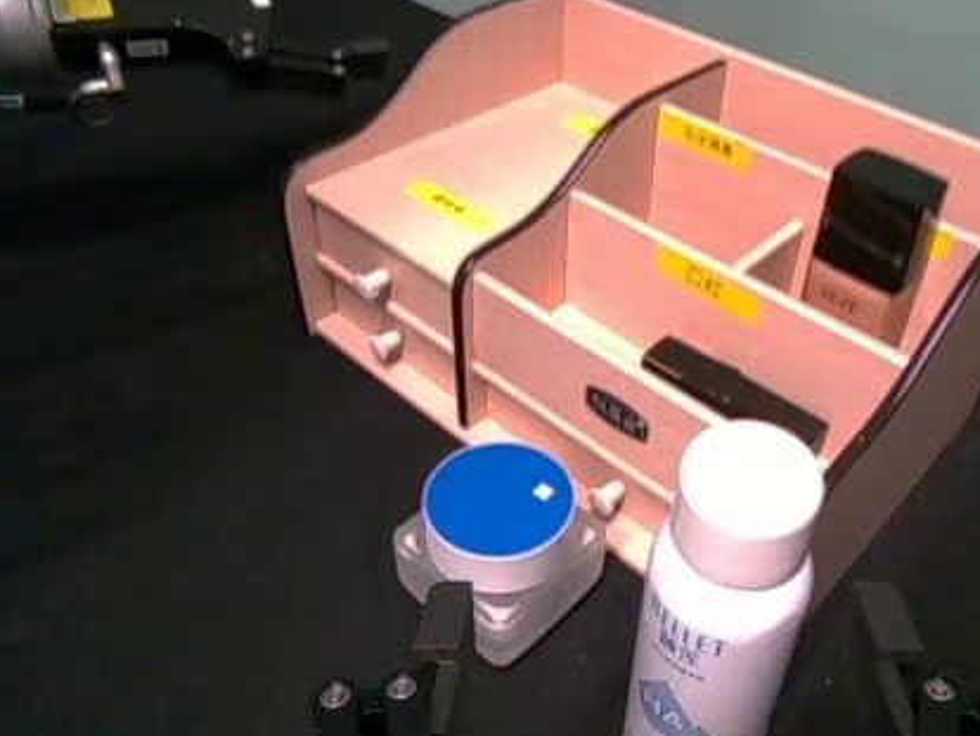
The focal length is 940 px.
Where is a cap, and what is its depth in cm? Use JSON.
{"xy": [749, 476], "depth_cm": 22.4}
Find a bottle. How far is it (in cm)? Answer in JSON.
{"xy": [727, 590], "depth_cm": 22.7}
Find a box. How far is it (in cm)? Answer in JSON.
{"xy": [590, 181], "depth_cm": 40.3}
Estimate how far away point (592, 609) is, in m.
0.358
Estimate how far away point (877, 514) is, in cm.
37.4
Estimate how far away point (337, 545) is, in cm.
37.0
